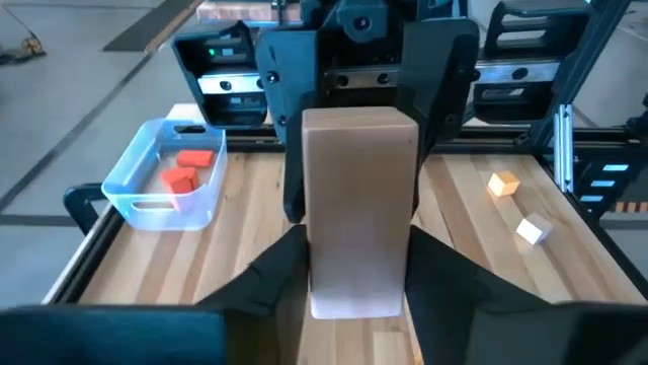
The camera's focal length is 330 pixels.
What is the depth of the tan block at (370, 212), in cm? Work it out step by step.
True size: about 2.8 cm
Edges: (306, 214), (411, 211)
Apparent size = sqrt((411 - 306)^2 + (214 - 211)^2) = 105 px
Distance = focal length * true size / apparent size = 330 * 2.8 / 105 = 8.8 cm
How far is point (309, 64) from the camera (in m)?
0.15
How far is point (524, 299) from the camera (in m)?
0.06
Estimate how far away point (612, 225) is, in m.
1.56
